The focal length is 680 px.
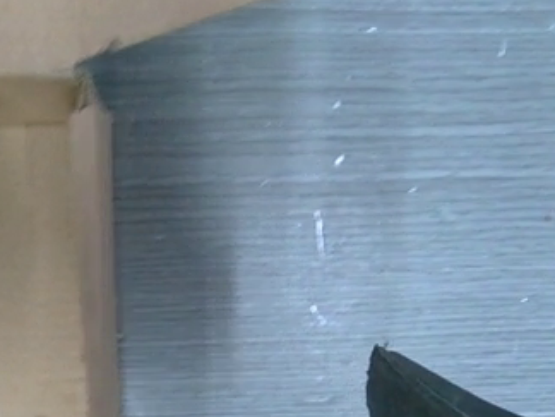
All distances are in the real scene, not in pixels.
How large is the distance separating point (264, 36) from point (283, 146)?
1.36 inches

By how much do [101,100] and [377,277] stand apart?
0.11 metres

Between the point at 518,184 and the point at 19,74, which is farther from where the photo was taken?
the point at 518,184

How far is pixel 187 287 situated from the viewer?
8.65 inches

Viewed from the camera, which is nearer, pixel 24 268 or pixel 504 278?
pixel 24 268

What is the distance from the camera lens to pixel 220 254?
0.726 feet

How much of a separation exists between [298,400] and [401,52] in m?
0.12

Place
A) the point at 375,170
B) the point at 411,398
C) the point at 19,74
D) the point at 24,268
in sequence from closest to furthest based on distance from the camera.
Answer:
the point at 411,398 → the point at 19,74 → the point at 24,268 → the point at 375,170

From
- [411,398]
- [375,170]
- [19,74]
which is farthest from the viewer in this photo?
[375,170]

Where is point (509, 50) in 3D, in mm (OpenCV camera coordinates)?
(74, -50, 235)

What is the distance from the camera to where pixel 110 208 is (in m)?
0.21

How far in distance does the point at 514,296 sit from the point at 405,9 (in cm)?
10.2

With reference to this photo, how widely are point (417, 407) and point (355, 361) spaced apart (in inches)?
4.47

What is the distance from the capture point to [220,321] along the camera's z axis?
0.730 feet

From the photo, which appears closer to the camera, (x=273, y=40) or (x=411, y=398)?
(x=411, y=398)

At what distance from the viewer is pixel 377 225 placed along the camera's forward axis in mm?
231

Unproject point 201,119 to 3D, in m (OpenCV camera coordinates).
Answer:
(-0.025, -0.028, 0.217)

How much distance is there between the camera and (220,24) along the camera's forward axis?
0.710 ft

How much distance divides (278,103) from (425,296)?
82 mm

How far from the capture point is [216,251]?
0.22 meters

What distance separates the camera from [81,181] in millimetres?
210

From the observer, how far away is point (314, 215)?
226mm

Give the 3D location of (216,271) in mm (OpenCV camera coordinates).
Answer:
(-20, 21, 221)
